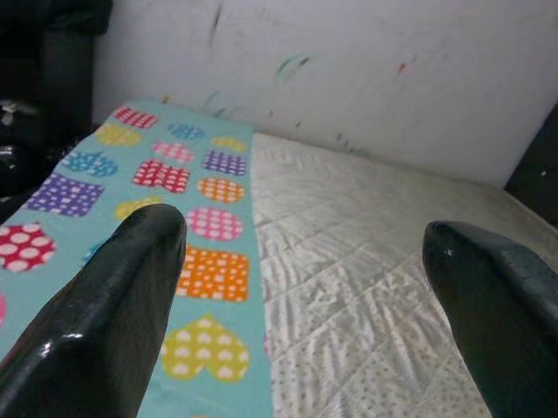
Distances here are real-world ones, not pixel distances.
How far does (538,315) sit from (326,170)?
4.245 feet

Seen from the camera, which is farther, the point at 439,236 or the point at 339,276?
the point at 339,276

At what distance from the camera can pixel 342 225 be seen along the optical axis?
1.01 m

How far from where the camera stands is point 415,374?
62.0 centimetres

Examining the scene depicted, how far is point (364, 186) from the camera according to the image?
1300mm

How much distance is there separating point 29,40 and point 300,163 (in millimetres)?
843

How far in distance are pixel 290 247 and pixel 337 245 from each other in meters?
0.13

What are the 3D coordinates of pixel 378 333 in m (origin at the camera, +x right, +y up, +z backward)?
(0.181, -0.227, -0.681)

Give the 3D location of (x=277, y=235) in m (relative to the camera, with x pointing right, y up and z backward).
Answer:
(-0.003, -0.062, -0.880)

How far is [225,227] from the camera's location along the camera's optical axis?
2.776ft

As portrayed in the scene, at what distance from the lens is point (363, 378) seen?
585 mm

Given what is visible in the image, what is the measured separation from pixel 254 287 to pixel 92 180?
1.510 feet

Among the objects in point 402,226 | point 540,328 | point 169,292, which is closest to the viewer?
point 540,328

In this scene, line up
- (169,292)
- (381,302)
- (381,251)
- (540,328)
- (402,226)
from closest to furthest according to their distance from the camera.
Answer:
1. (540,328)
2. (169,292)
3. (381,302)
4. (381,251)
5. (402,226)

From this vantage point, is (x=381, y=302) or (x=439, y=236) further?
(x=381, y=302)

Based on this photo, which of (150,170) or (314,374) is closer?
(314,374)

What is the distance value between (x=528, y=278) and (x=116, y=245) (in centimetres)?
7.8

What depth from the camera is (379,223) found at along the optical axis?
1079 millimetres

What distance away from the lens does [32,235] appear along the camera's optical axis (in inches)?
26.11

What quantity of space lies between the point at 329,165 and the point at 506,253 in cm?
133.1

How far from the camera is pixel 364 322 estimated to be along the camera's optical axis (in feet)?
2.29

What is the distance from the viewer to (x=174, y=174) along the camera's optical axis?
0.98m

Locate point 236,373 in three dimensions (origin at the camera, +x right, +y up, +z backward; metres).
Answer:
(-0.060, -0.233, -0.533)
